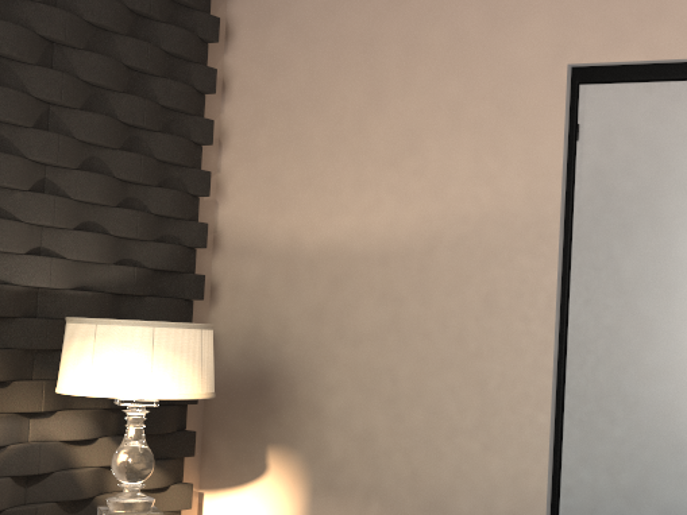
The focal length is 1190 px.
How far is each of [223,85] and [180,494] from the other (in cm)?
162

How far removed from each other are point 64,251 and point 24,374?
1.38 ft

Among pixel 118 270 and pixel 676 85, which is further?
pixel 118 270

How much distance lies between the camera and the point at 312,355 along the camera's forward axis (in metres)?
4.62

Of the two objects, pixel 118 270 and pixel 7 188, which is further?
pixel 118 270

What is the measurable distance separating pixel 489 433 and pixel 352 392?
58 cm

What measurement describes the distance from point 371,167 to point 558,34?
0.87 metres

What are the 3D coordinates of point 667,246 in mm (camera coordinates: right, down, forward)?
(1110, -43, 3985)

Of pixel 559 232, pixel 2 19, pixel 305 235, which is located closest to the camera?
pixel 2 19

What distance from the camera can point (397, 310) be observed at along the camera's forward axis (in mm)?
4452

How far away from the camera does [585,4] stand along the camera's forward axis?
4164 mm

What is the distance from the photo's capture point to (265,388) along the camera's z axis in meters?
4.72

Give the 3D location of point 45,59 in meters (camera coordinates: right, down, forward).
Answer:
(-0.93, -0.63, 4.05)

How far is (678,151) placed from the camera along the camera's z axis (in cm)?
399

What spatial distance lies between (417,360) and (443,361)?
11cm

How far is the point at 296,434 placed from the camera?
15.2ft

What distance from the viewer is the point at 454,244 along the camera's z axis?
14.3 ft

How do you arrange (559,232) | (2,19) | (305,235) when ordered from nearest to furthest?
(2,19)
(559,232)
(305,235)

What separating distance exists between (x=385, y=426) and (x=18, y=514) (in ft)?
4.20

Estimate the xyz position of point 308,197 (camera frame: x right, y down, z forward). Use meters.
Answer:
(-0.13, -0.23, 4.69)

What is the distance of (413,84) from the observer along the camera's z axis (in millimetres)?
4497

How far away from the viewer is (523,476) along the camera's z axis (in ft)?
13.6

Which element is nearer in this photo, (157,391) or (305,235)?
(157,391)
